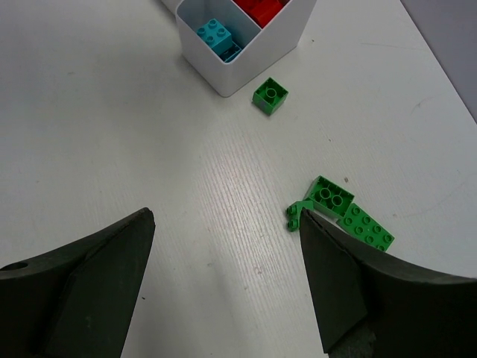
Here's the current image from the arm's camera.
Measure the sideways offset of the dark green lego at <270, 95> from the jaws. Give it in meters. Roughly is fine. right 0.05m
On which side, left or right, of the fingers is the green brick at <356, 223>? right
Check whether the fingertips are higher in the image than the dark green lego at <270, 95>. no
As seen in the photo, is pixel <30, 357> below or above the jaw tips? below
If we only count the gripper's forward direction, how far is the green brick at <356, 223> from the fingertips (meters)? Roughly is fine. 0.10m
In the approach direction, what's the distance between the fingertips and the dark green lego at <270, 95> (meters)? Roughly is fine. 0.24m
